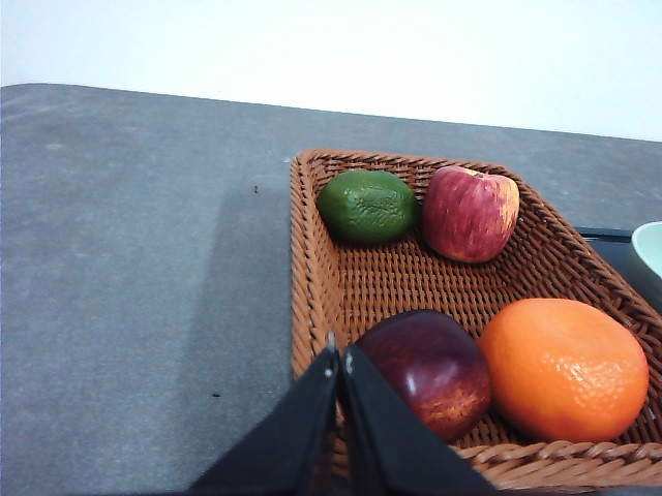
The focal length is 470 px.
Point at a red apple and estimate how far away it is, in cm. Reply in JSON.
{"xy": [470, 206], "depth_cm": 33.5}
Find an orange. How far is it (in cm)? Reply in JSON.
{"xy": [569, 369], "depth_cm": 21.0}
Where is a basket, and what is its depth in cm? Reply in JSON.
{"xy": [348, 288], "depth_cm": 32.8}
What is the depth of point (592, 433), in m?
0.21
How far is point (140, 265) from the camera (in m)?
0.34
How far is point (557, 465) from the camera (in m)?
0.17
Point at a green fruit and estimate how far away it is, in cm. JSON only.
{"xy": [366, 207], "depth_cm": 34.8}
